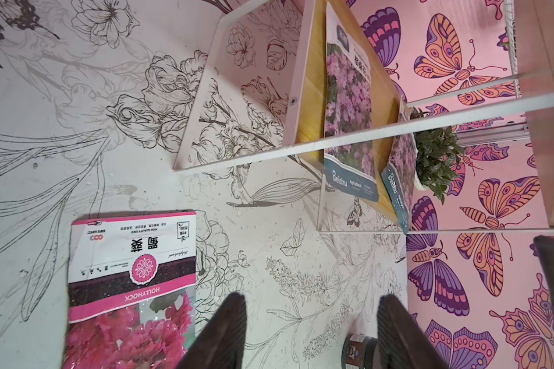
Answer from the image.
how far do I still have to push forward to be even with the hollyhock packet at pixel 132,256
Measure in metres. The fingertips would draw level with the hollyhock packet at pixel 132,256 after a forward move of 0.129m.
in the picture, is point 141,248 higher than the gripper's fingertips Yes.
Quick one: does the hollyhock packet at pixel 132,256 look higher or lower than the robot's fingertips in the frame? In the frame, the hollyhock packet at pixel 132,256 appears higher than the robot's fingertips.
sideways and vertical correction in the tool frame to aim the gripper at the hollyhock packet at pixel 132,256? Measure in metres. The in-plane displacement from the gripper axis to the hollyhock packet at pixel 132,256 amounts to 0.162m left and 0.114m down.
